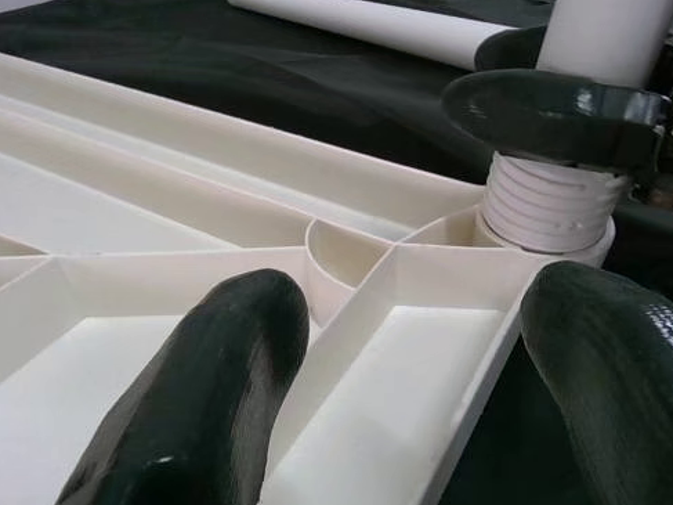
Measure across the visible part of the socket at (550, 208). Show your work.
Real size ~ 4.5 cm
Endpoints: (484, 197), (608, 219)
Apparent size = sqrt((608 - 484)**2 + (219 - 197)**2) = 126 px
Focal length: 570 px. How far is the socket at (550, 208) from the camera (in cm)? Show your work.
Depth = focal length * real size / apparent size = 570 * 4.5 / 126 = 20.4 cm
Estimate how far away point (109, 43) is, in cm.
39.8
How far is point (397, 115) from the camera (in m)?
0.30
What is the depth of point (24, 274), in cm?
17.7
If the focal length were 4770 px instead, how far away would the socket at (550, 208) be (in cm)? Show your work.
Depth = focal length * real size / apparent size = 4770 * 4.5 / 126 = 170.4 cm
